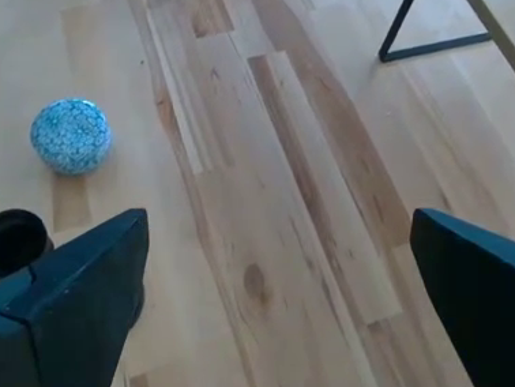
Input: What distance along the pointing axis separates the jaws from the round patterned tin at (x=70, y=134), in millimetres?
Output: The round patterned tin at (x=70, y=134): 248 mm.
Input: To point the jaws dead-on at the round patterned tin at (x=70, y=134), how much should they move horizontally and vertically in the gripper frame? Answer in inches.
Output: To center the round patterned tin at (x=70, y=134) on the tool axis, the gripper moves 6.2 in left and 2.4 in down.
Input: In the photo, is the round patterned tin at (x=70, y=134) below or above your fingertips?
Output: In the photo, the round patterned tin at (x=70, y=134) is above the fingertips.
